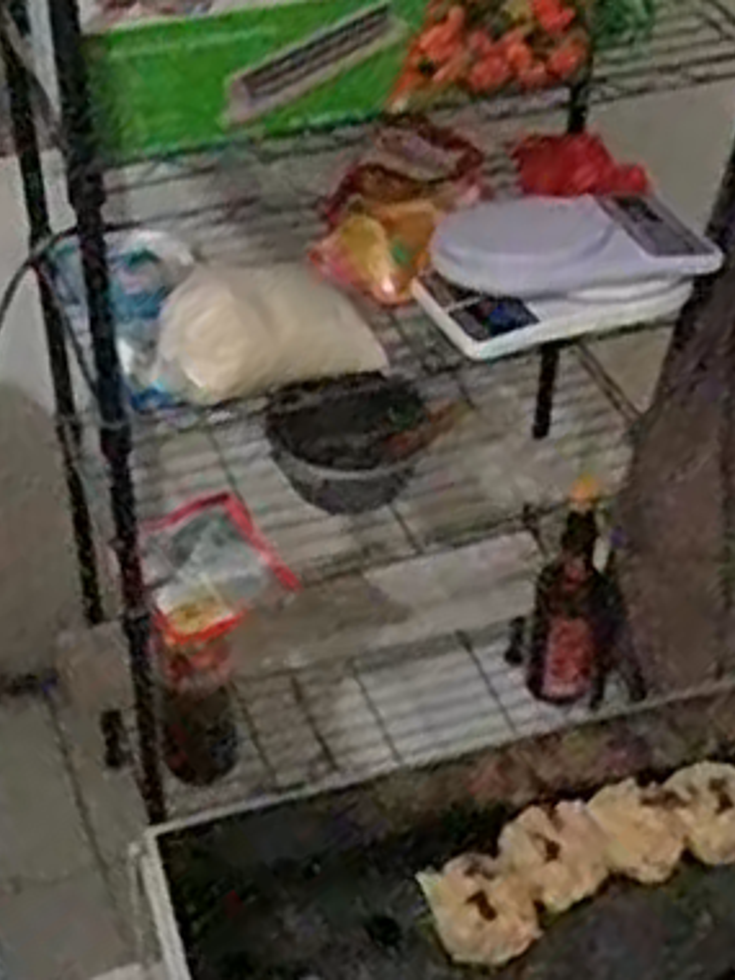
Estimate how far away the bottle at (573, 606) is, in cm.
157.3
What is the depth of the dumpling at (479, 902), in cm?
65.1
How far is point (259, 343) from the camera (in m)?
1.156
